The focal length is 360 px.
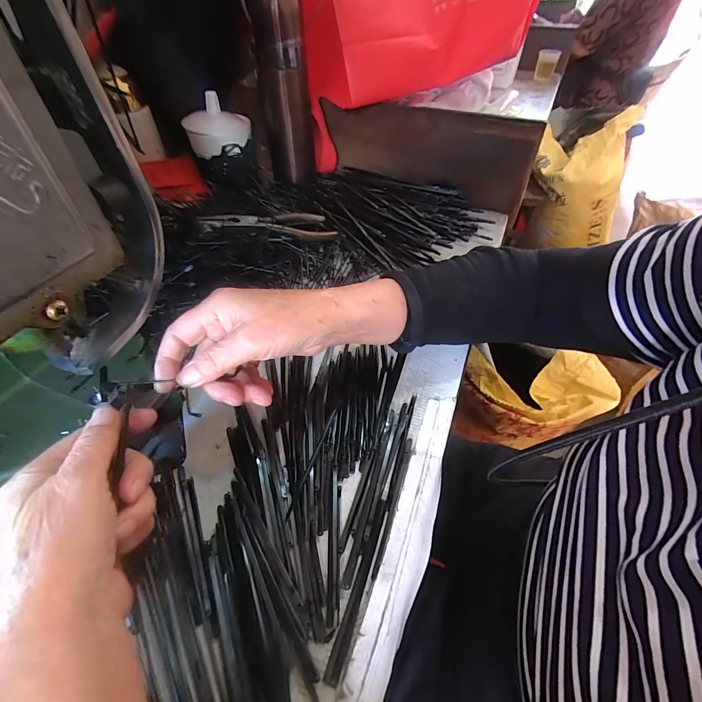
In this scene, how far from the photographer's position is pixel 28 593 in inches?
5.37

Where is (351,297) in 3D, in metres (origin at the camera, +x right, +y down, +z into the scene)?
(0.001, -0.039, 0.258)

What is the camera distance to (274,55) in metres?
0.427

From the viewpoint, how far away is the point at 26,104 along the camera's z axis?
0.136 m

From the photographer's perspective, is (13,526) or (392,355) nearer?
(13,526)

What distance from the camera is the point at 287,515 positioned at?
9.40 inches

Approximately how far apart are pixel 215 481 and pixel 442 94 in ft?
2.338

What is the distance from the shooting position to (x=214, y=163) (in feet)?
1.645

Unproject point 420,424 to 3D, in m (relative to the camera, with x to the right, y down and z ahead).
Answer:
(0.057, 0.060, 0.292)

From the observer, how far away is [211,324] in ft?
0.802

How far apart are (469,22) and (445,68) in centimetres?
7.1

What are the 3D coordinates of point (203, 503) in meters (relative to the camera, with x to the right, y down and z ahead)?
(-0.104, 0.108, 0.251)

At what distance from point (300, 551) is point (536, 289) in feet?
0.876

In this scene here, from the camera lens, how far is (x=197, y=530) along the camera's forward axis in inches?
9.39

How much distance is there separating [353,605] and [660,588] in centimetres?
15.3

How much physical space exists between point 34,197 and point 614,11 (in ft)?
6.965

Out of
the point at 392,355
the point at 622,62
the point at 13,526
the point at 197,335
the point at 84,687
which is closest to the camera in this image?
the point at 84,687

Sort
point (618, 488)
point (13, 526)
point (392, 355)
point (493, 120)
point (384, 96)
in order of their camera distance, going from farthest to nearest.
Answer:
point (384, 96) → point (493, 120) → point (392, 355) → point (618, 488) → point (13, 526)

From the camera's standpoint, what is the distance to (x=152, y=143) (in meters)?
0.507

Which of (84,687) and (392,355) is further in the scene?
(392,355)

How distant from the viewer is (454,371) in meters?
0.331

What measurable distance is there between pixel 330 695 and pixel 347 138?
2.038ft

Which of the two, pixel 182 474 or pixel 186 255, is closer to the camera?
pixel 182 474
